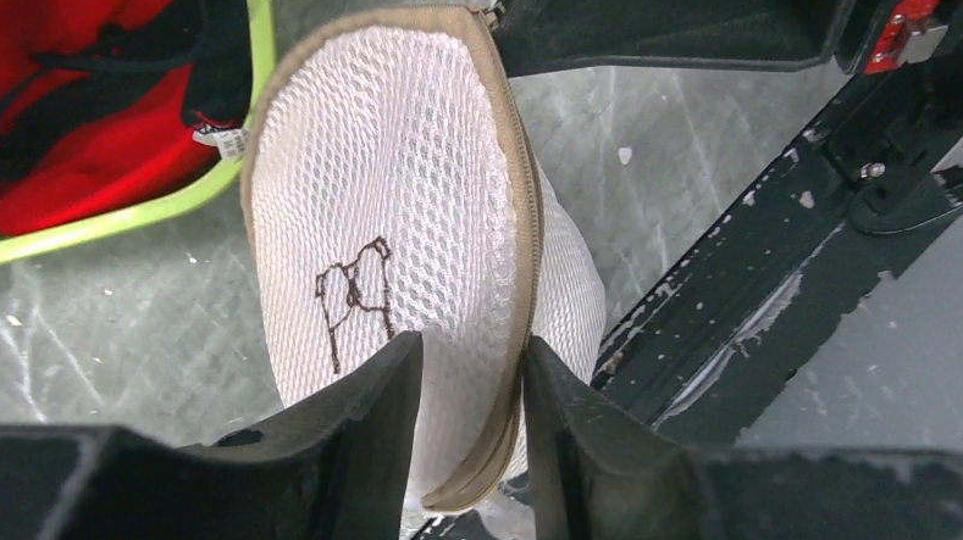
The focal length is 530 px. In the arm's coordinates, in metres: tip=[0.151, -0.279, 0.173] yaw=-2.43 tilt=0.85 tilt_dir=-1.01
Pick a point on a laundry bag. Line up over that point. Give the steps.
Laundry bag: pixel (414, 234)
Going straight down, the gripper lands at: (472, 342)
Gap right in the image ≈ -0.016 m
Gap up in the image ≈ 0.030 m
Image right, in the arm's axes = (cos(yaw), sin(yaw)) = (cos(-2.43), sin(-2.43)) = (-0.757, -0.653)
Image up, in the arm's axes = (-sin(yaw), cos(yaw)) = (0.653, -0.757)
Move = gap right × image right + gap up × image up = -0.016 × (-0.757, -0.653) + 0.030 × (0.653, -0.757) = (0.032, -0.012) m
Target = tip + move = (0.151, -0.279) + (0.032, -0.012) = (0.183, -0.291) m
Length of the move = √(0.032² + (-0.012)²) = 0.034 m
Lined up before the move (within 0.02 m)? 0.034 ≥ 0.02, so no
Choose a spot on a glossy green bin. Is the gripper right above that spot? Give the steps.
Glossy green bin: pixel (26, 244)
Going straight down, the gripper lands at: (472, 342)
Gap right in the image ≈ -0.167 m
Gap up in the image ≈ 0.027 m
Image right, in the arm's axes = (cos(yaw), sin(yaw)) = (cos(-2.43), sin(-2.43)) = (-0.757, -0.653)
Image up, in the arm's axes = (-sin(yaw), cos(yaw)) = (0.653, -0.757)
Move = gap right × image right + gap up × image up = -0.167 × (-0.757, -0.653) + 0.027 × (0.653, -0.757) = (0.144, 0.089) m
Target = tip + move = (0.151, -0.279) + (0.144, 0.089) = (0.295, -0.190) m
Length of the move = √(0.144² + 0.089²) = 0.169 m
Lined up (within 0.02 m)? 0.169 ≥ 0.02, so no
